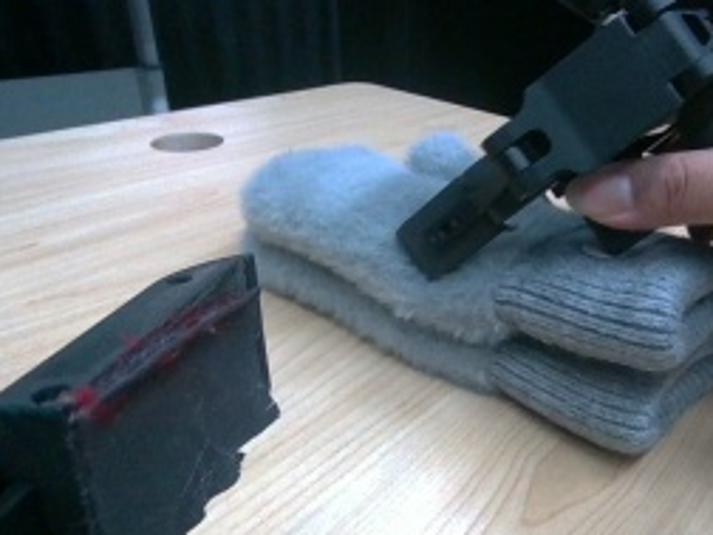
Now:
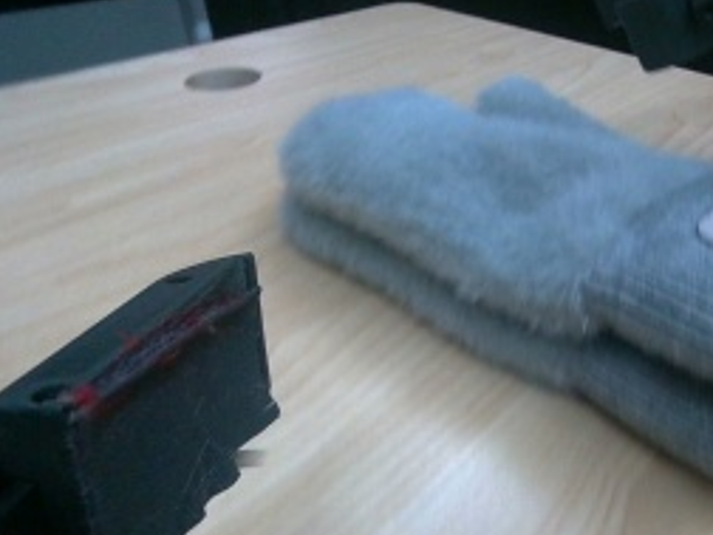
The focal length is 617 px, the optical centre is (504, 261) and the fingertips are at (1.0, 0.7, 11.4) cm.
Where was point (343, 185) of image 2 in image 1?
[300, 221]
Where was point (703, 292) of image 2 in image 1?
[583, 284]
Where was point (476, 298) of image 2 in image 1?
[410, 315]
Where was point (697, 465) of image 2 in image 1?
[592, 439]
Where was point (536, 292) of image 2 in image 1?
[457, 303]
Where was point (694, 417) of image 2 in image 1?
[587, 396]
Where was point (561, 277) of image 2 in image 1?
[476, 288]
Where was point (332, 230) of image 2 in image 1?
[287, 263]
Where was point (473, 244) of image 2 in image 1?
[409, 272]
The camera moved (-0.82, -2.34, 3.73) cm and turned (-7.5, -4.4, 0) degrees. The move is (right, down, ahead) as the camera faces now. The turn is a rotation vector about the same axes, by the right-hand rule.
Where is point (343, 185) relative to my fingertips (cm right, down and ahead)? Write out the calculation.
Same point in image 1: (300, 221)
Lens distortion: small
With the camera's turn undone = (300, 221) rotated by (7.5, 4.4, 0) degrees = (348, 141)
Shift in y = 141 - 185 = -44 px
Pixels from centre = 141 - 261 = -120 px
Depth = (focal length * move down - pixels from centre * move ahead) / shift = (617 * (-2.34) - (-120) * 3.73) / (-44) = (-1443.78 - (-447.6)) / (-44) = -996.18 / (-44) = 22.6 cm
Right of the camera = (x - centre x) * depth / focal length = (343 - 504) * 22.6 / 617 = -5.9 cm
Down from the camera = (y - centre y) * depth / focal length = (185 - 261) * 22.6 / 617 = -2.8 cm
Offset = (right, down, depth) - fingertips = (-5.9, -2.8, 22.6) - (1.0, 0.7, 11.4) = (-6.9, -3.5, 11.2) cm
Is that point where the fingertips would close? no
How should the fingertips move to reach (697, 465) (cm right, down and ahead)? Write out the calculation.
Same point in image 1: (592, 439)
Lens distortion: small
With the camera's turn undone = (592, 439) rotated by (7.5, 4.4, 0) degrees = (638, 356)
Shift in y = 356 - 465 = -109 px
Pixels from centre = 356 - 261 = 95 px
Depth = (focal length * move down - pixels from centre * move ahead) / shift = (617 * (-2.34) - 95 * 3.73) / (-109) = (-1443.78 - 354.35) / (-109) = -1798.13 / (-109) = 16.5 cm
Right of the camera = (x - centre x) * depth / focal length = (697 - 504) * 16.5 / 617 = 5.2 cm
Down from the camera = (y - centre y) * depth / focal length = (465 - 261) * 16.5 / 617 = 5.5 cm
Offset = (right, down, depth) - fingertips = (5.2, 5.5, 16.5) - (1.0, 0.7, 11.4) = (4.2, 4.8, 5.1) cm
Is that point where the fingertips would close? no
